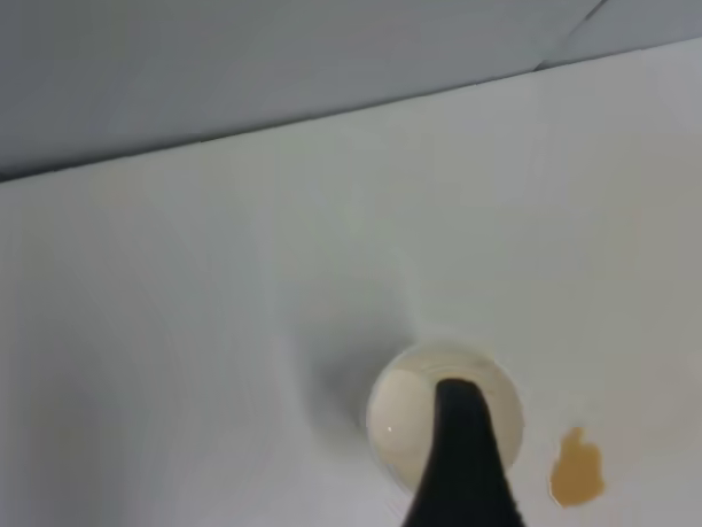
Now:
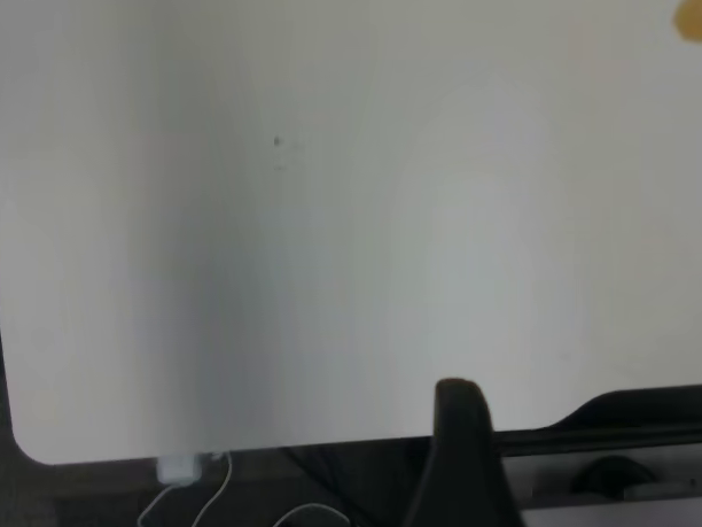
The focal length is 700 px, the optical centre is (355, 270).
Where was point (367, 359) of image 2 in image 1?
out of view
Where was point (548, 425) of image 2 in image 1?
out of view
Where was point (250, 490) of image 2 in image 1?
out of view
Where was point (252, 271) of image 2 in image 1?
out of view
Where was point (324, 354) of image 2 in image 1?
out of view
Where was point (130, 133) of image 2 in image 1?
out of view
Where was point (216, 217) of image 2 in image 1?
out of view
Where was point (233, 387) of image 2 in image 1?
out of view
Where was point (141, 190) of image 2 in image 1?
out of view
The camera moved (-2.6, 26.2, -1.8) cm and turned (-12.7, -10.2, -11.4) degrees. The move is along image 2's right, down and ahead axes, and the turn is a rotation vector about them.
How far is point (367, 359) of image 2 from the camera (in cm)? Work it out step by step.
Same point in image 1: out of view, so can't triangulate
Estimated depth ≈ 52.8 cm
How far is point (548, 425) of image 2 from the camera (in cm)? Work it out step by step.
Same point in image 1: out of view, so can't triangulate
Estimated depth ≈ 53.1 cm
